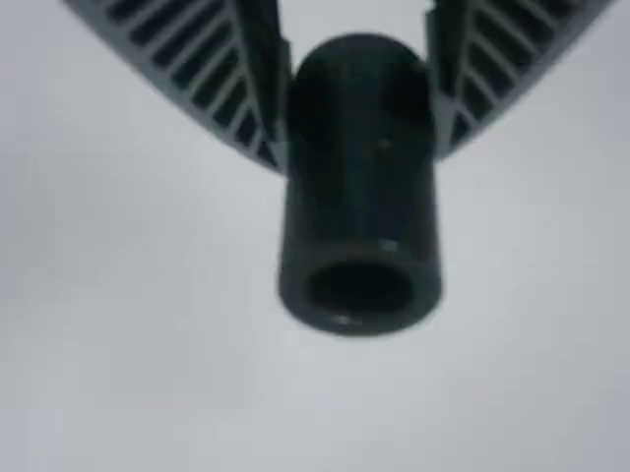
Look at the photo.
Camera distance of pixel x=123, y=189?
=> 18.2 centimeters
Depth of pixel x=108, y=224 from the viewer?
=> 19.1 centimeters
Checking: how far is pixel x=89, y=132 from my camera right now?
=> 17.1 centimeters
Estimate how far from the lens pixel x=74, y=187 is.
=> 18.3 centimeters
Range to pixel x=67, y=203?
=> 18.6 centimeters
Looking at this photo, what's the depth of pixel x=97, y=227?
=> 19.1 centimeters
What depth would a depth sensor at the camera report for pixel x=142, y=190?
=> 18.2 centimeters
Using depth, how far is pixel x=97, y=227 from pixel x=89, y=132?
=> 4.2 centimeters
